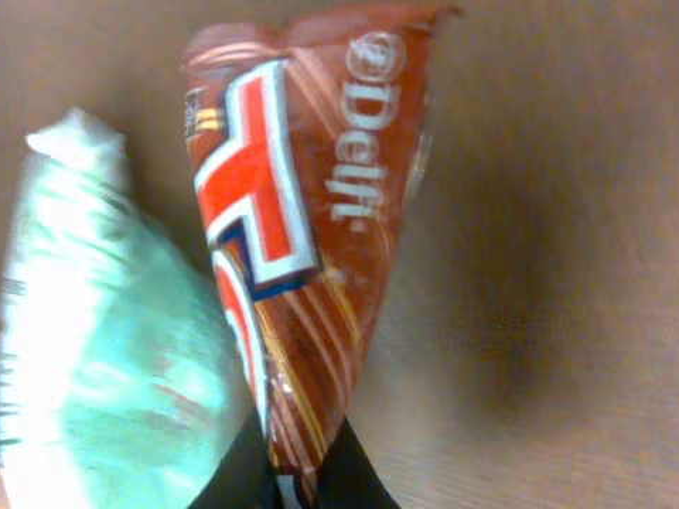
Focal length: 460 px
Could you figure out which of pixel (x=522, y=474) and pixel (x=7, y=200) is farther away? pixel (x=7, y=200)
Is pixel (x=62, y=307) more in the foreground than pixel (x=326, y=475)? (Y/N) N
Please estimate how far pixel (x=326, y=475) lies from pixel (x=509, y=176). ~7.0 cm
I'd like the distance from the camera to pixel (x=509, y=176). ~9.9 cm
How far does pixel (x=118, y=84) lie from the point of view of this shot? ~17.7 cm
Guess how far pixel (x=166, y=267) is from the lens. ~16.2 cm
